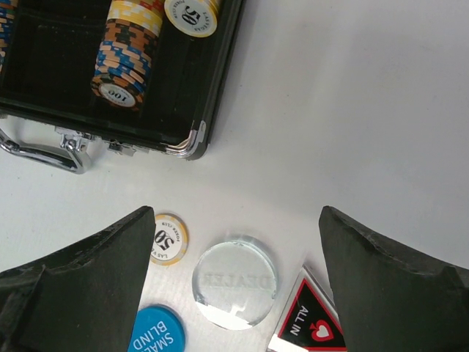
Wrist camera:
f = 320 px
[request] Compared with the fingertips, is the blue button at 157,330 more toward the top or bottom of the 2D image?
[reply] Bottom.
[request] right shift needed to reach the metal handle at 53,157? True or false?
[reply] False.
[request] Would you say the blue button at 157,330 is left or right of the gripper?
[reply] left
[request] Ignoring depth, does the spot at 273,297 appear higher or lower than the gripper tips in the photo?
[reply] Lower.
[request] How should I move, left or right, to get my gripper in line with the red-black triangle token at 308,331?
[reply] right
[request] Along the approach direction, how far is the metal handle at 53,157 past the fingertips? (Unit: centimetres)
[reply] 10.3
